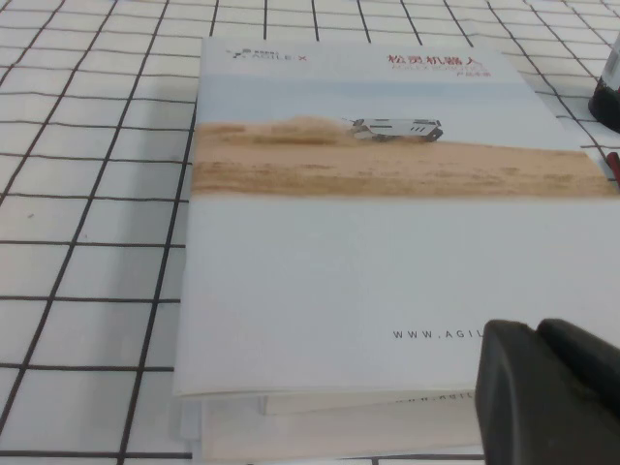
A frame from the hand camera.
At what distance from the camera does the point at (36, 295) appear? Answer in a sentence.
Measured from the camera, the point at (36, 295) is 0.290 m away.
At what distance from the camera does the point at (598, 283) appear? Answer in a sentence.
Measured from the camera, the point at (598, 283) is 0.249 m away.
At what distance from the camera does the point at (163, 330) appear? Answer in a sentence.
Measured from the camera, the point at (163, 330) is 0.277 m away.
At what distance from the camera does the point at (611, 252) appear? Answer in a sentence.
Measured from the camera, the point at (611, 252) is 0.264 m away.
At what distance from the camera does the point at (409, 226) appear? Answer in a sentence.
Measured from the camera, the point at (409, 226) is 0.268 m away.
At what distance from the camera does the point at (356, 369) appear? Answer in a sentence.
Measured from the camera, the point at (356, 369) is 0.208 m away.
